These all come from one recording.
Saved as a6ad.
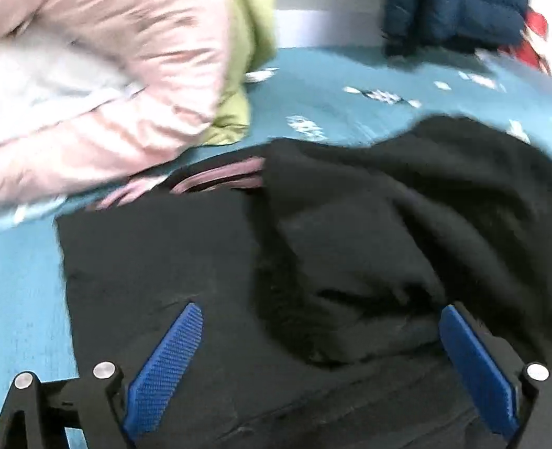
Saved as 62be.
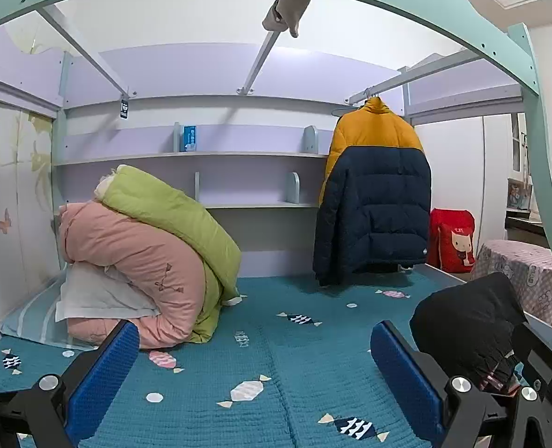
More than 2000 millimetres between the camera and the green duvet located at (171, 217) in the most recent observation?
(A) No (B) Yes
(A) No
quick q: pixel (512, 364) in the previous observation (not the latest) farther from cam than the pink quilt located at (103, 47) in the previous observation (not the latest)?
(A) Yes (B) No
(B) No
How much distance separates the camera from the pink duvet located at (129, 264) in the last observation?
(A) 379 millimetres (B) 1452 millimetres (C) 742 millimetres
(C) 742 millimetres
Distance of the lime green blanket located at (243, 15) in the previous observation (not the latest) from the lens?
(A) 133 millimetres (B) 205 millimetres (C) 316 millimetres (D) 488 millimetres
(D) 488 millimetres
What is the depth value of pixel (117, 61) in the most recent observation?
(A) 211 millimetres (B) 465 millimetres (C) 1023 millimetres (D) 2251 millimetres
(C) 1023 millimetres
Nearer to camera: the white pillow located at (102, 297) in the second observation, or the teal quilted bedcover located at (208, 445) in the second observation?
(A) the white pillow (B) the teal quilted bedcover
(B) the teal quilted bedcover
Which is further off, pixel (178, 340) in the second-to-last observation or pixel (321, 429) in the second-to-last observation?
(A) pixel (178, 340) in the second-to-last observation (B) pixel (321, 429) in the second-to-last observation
(B) pixel (321, 429) in the second-to-last observation
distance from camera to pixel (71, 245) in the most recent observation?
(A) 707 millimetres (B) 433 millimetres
(A) 707 millimetres
